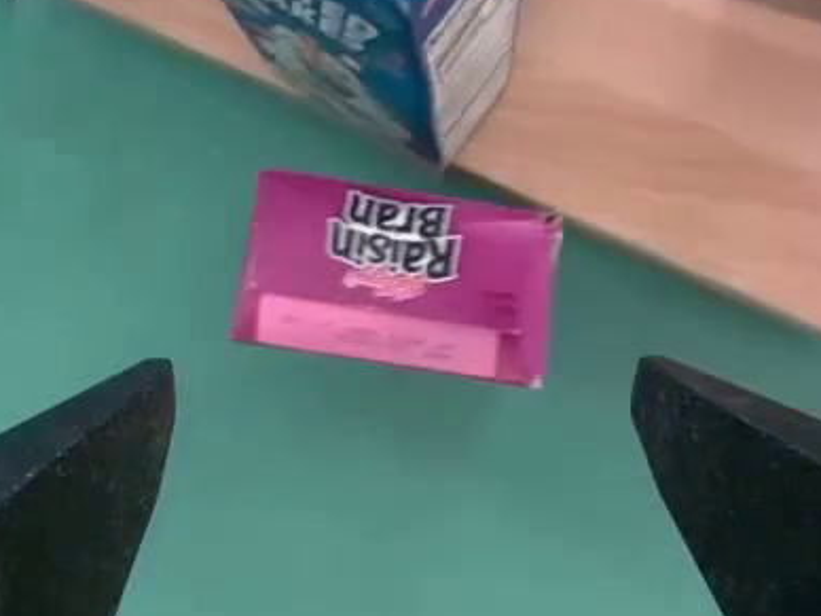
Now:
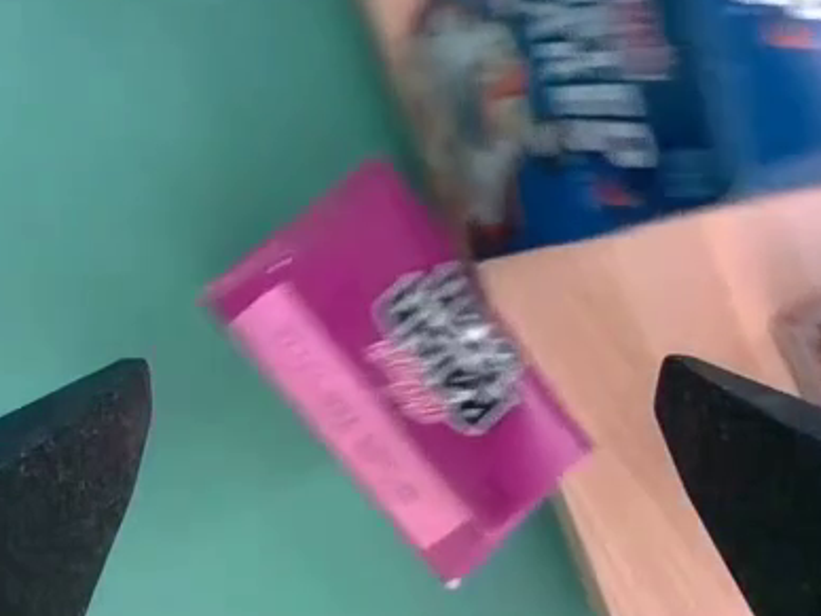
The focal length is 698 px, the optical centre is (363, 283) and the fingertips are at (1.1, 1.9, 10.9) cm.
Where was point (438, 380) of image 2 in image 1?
[401, 265]
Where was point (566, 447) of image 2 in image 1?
[524, 231]
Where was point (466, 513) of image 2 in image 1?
[492, 331]
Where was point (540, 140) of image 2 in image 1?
[349, 64]
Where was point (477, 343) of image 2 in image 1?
[405, 224]
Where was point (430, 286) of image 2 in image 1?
[347, 218]
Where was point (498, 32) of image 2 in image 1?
[281, 25]
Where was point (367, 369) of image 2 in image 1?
[352, 295]
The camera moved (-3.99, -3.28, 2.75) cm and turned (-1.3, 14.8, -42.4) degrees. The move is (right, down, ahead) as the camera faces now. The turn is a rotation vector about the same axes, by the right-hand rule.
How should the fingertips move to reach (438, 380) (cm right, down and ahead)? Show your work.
Match in image 1: (401, 265)
Lens distortion: small
Without the rotation = (401, 265) rotated by (1.3, -14.8, 42.4) degrees = (243, 216)
Disparity in x = 243 − 438 = -195 px
Pixels from centre = 243 − 363 = -120 px
Depth = (focal length × move right − pixels from centre × move ahead) ÷ disparity = (698 × (-3.99) − (-120) × 2.75) ÷ (-195) = (-2785.02 − (-330)) ÷ (-195) = -2455.02 ÷ (-195) = 12.6 cm
Right of the camera = (x − centre x) × depth ÷ focal length = (438 − 363) × 12.6 ÷ 698 = 1.4 cm
Down from the camera = (y − centre y) × depth ÷ focal length = (380 − 283) × 12.6 ÷ 698 = 1.8 cm
From the fingertips = (right, down, depth) − fingertips = (1.4, 1.8, 12.6) − (1.1, 1.9, 10.9) = (0.3, -0.1, 1.7) cm
If I closed now, would that point be between the fingertips? no
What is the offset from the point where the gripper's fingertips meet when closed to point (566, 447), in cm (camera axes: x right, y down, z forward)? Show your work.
Match in image 1: (524, 231)
Lens distortion: small
Without the rotation = (524, 231) rotated by (1.3, -14.8, 42.4) degrees = (355, 274)
Disparity in x = 355 − 566 = -211 px
Pixels from centre = 355 − 363 = -8 px
Depth = (focal length × move right − pixels from centre × move ahead) ÷ disparity = (698 × (-3.99) − (-8) × 2.75) ÷ (-211) = (-2785.02 − (-22)) ÷ (-211) = -2763.02 ÷ (-211) = 13.1 cm
Right of the camera = (x − centre x) × depth ÷ focal length = (566 − 363) × 13.1 ÷ 698 = 3.8 cm
Down from the camera = (y − centre y) × depth ÷ focal length = (447 − 283) × 13.1 ÷ 698 = 3.1 cm
From the fingertips = (right, down, depth) − fingertips = (3.8, 3.1, 13.1) − (1.1, 1.9, 10.9) = (2.7, 1.2, 2.2) cm
If I closed now, would that point be between the fingertips? no
